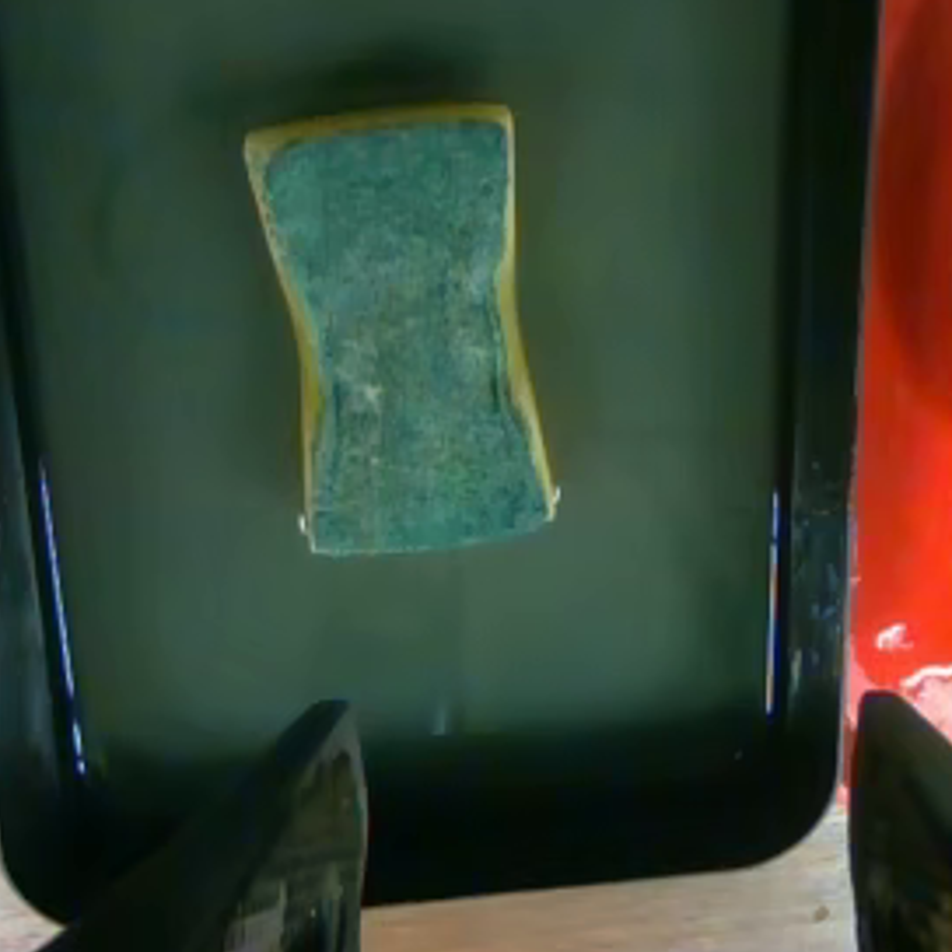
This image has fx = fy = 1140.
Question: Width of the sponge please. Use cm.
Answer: About 5 cm

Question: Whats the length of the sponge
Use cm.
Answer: About 9 cm

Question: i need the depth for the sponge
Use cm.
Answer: About 23 cm

